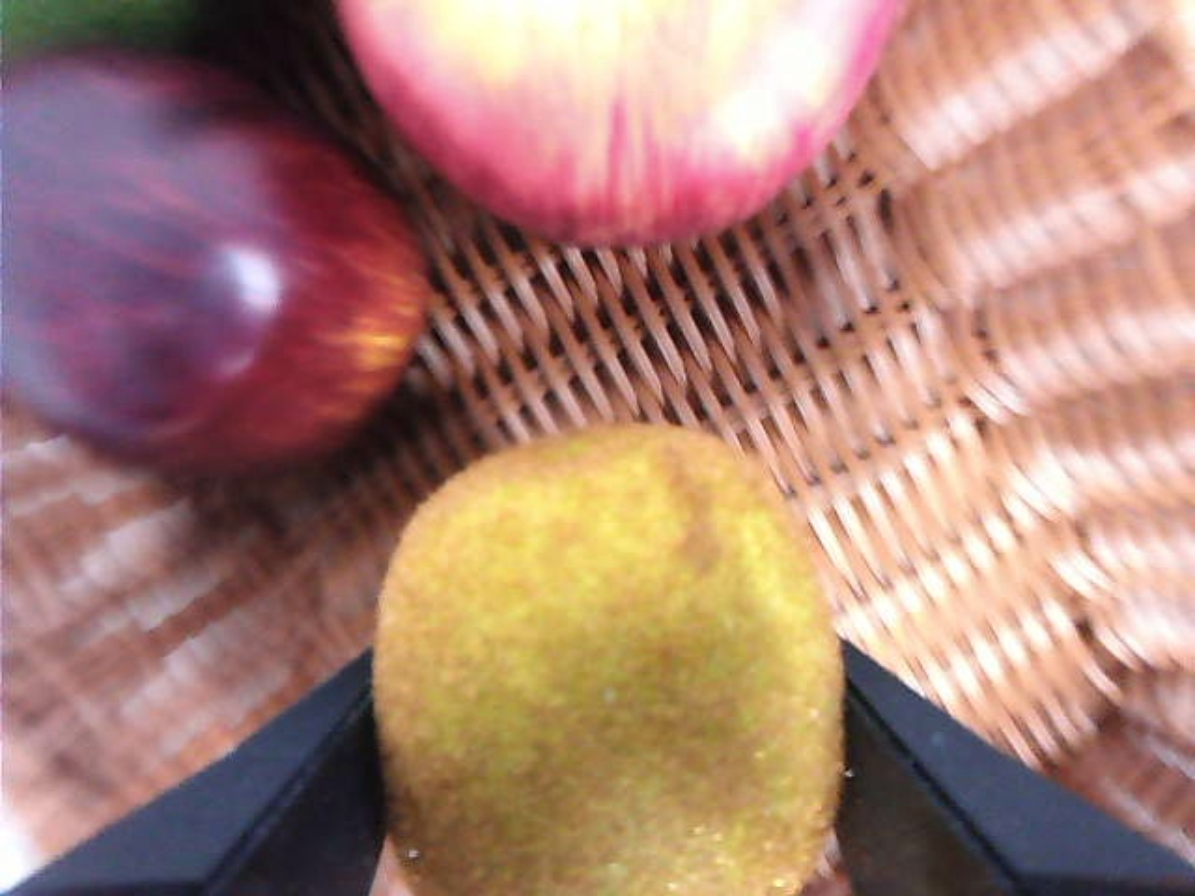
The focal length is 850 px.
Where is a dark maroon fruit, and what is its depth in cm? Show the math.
Location: (189, 282)
Edges: (214, 68), (214, 469)
Size in pixels = 469 - 68 = 401 px
True size ≈ 5.4 cm
Depth = focal length · true size / size in pixels = 850 · 5.4 / 401 = 11.4 cm
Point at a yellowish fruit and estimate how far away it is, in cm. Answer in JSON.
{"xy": [609, 652], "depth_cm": 8.4}
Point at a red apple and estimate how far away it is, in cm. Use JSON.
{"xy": [617, 96], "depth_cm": 8.7}
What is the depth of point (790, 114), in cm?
9.1
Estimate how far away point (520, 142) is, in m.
0.09
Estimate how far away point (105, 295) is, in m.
0.10
